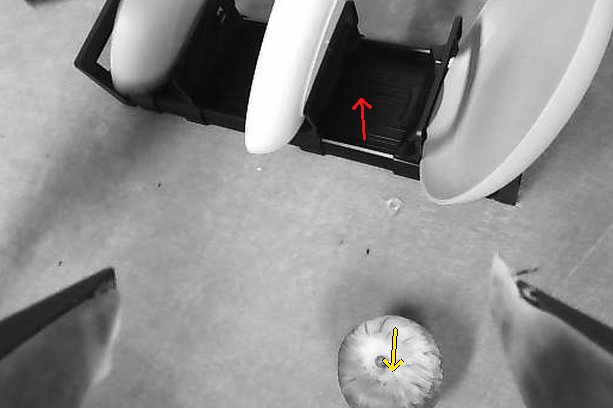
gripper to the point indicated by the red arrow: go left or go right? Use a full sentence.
For alignment with the point indicated by the red arrow, the direction of travel is right.
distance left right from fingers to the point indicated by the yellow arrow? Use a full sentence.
The side-to-side move that centers the gripper on the point indicated by the yellow arrow is 5.3 cm right.
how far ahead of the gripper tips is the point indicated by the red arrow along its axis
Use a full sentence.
Looking down the gripper's axis, the fingertips are behind the point indicated by the red arrow by 36.3 cm.
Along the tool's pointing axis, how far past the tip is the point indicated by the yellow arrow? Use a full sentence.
Ignoring sideways offset, the point indicated by the yellow arrow is ahead of the fingertips along the gripper's axis by 16.5 cm.
